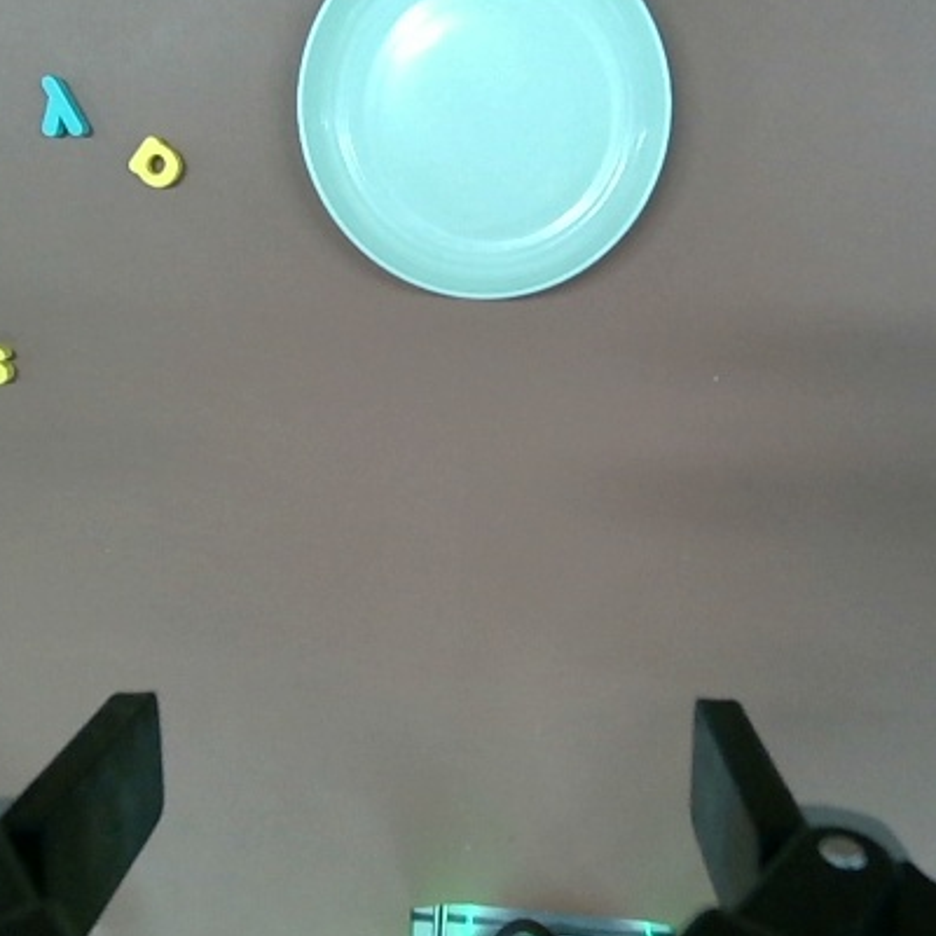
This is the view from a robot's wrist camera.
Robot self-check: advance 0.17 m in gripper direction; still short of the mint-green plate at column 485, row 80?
yes

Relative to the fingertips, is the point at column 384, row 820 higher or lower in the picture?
lower

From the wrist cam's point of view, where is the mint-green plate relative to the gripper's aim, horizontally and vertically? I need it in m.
0.009 right and 0.189 up

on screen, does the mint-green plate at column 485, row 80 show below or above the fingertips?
above

